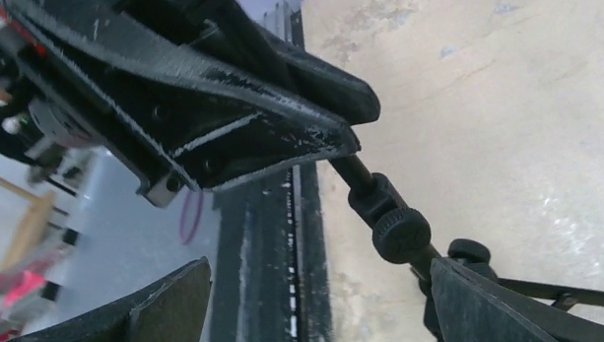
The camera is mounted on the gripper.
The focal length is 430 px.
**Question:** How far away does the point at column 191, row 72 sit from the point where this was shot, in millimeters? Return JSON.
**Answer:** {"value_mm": 145}

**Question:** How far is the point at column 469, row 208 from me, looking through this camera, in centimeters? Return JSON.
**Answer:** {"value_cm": 34}

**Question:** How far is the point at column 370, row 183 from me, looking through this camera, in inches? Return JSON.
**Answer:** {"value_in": 7}

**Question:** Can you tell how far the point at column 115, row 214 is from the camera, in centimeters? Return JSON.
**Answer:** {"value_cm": 77}

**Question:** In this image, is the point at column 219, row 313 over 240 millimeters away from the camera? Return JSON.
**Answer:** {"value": true}

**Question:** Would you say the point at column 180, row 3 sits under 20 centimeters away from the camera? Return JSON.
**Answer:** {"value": true}

